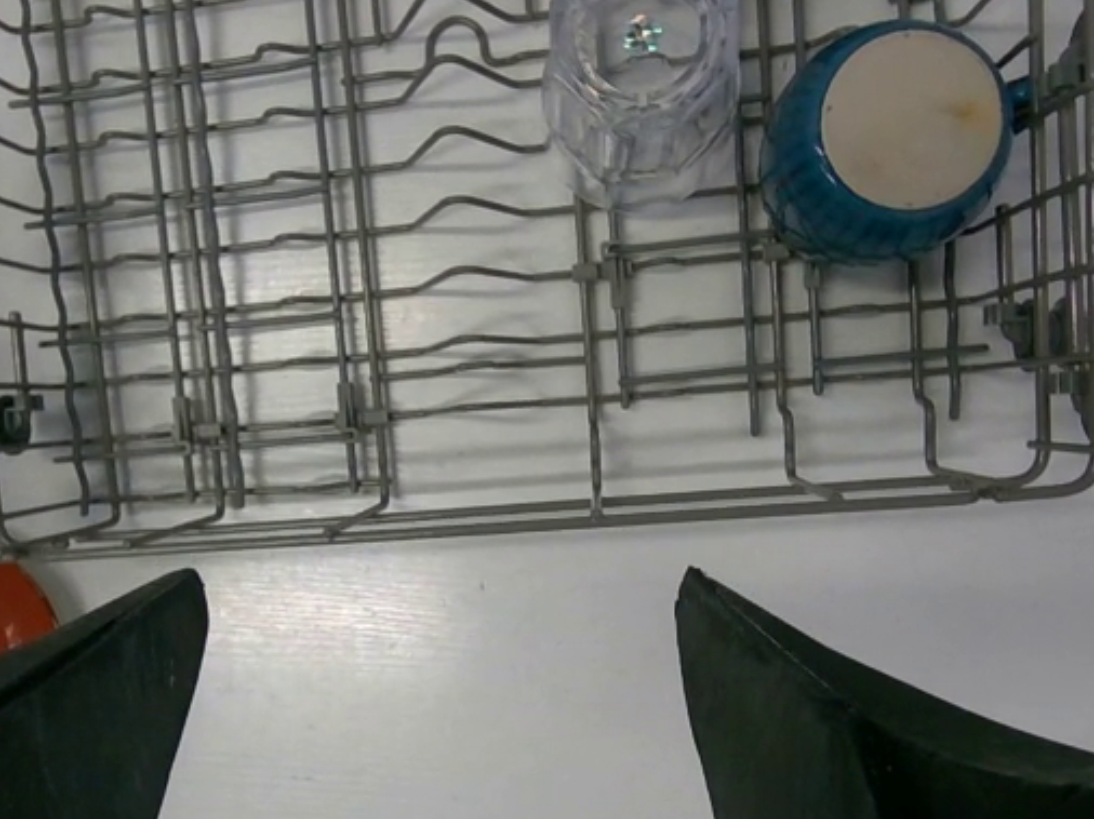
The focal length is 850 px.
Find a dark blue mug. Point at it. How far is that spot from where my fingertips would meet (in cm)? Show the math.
Where the fingertips would meet: pixel (435, 596), depth ≈ 14.9 cm
Dark blue mug: pixel (887, 113), depth ≈ 29.4 cm
Ahead = object depth - fingertip depth = 29.4 - 14.9 = 14.5 cm
Right of the fingertips ≈ 15.2 cm
Down from the fingertips ≈ -15.0 cm
Distance = √(ahead² + right² + down²) = √(14.5² + 15.2² + (-15.0)²) = 25.8 cm
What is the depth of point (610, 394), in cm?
39.1
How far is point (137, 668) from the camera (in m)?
0.120
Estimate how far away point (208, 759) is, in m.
0.443
